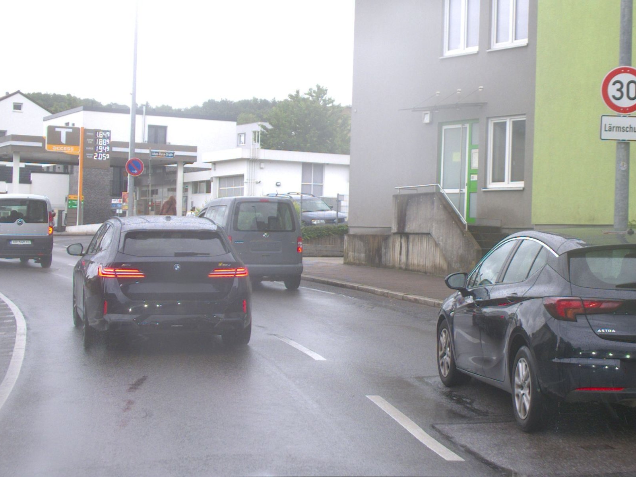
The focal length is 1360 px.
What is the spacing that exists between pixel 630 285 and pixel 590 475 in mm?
1235

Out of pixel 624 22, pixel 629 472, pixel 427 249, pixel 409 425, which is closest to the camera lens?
pixel 629 472

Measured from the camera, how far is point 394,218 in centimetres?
3483

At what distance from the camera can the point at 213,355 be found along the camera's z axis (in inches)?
578

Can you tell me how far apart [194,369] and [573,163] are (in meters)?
13.1

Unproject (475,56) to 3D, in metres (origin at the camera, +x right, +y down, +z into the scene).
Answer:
(3.75, -4.30, 32.33)

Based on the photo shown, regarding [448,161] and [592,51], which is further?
[448,161]

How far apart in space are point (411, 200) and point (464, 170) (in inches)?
59.7

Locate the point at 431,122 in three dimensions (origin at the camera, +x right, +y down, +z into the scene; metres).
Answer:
(2.80, -2.86, 33.70)

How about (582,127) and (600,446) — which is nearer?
(600,446)

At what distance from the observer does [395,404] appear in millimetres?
11442

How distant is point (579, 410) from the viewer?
878 centimetres

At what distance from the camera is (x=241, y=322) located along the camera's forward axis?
14.6m

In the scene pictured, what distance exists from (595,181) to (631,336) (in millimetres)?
16817

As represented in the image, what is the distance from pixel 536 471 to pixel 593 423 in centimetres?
62

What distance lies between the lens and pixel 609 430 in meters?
8.71

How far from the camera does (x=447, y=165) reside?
3315cm

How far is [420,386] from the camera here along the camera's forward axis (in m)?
12.5

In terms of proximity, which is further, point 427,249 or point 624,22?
point 427,249

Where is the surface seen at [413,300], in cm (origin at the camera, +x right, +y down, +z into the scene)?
(165, 107, 2351)

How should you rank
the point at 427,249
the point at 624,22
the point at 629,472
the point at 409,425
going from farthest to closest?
the point at 427,249, the point at 624,22, the point at 409,425, the point at 629,472

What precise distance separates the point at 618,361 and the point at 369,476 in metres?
1.80

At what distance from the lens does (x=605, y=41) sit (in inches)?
987
